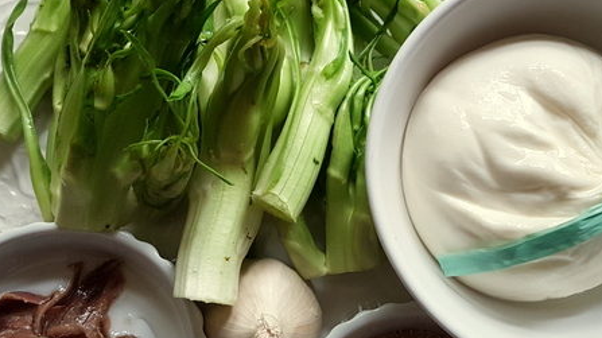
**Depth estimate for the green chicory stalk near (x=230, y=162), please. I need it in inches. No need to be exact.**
approx. 21 inches

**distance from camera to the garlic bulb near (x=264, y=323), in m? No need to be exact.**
approx. 0.51 metres

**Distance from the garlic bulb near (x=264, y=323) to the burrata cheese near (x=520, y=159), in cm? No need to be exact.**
approx. 13 centimetres

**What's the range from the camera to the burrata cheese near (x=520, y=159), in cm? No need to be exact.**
approx. 47 centimetres

